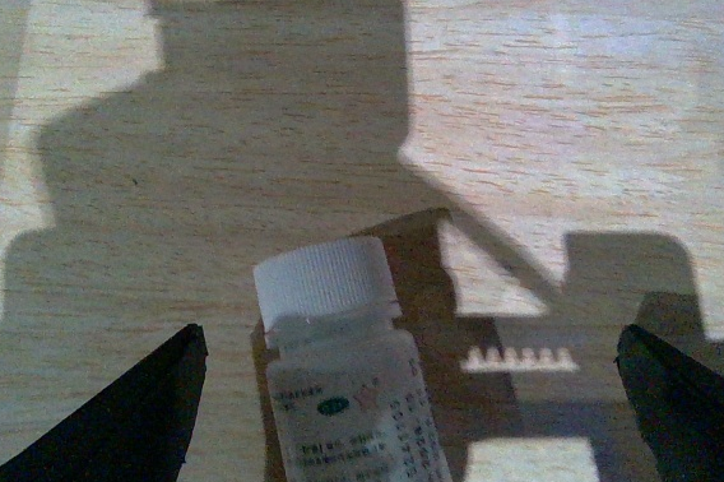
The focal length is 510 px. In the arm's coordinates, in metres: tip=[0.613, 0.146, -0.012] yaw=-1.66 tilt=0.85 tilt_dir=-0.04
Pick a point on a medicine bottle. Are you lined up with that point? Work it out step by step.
Medicine bottle: pixel (348, 422)
Spot straight below the gripper: (407, 344)
Error right in the image ~ -0.011 m
Error up in the image ~ -0.014 m
Image right, in the arm's axes = (cos(yaw), sin(yaw)) = (cos(-1.66), sin(-1.66)) = (-0.089, -0.996)
Image up, in the arm's axes = (-sin(yaw), cos(yaw)) = (0.996, -0.089)
Move = error right * image right + error up * image up = -0.011 * (-0.089, -0.996) + (-0.014) * (0.996, -0.089) = (-0.013, 0.012) m
Target = tip + move = (0.613, 0.146) + (-0.013, 0.012) = (0.600, 0.158) m
Distance to move = sqrt((-0.013)**2 + 0.012**2) = 0.018 m
Lined up (within 0.02 m)? 0.018 < 0.02, so yes
